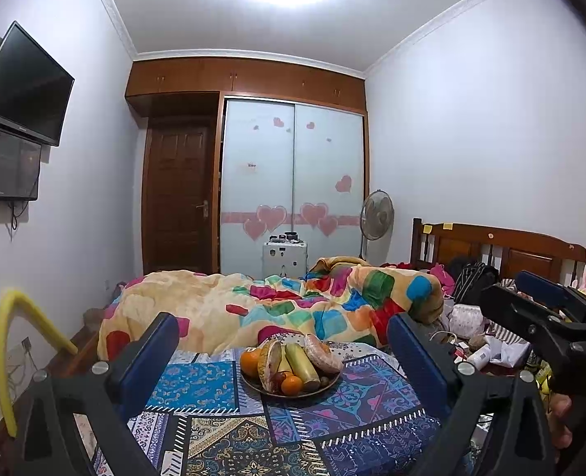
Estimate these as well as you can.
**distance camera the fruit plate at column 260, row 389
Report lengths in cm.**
About 38 centimeters.

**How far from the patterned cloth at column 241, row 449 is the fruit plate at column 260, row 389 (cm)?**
approx 14 centimeters

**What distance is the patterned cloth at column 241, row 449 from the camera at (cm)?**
It's 25 centimeters away.

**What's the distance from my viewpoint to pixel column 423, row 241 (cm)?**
Looks like 175 centimeters.

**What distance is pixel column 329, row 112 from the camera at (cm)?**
I'd estimate 238 centimeters.

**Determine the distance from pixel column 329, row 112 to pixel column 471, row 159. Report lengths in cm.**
They're about 157 centimeters apart.

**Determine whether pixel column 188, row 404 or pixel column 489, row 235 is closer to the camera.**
That's pixel column 188, row 404.

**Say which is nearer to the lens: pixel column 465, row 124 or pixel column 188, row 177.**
Pixel column 465, row 124 is closer to the camera.

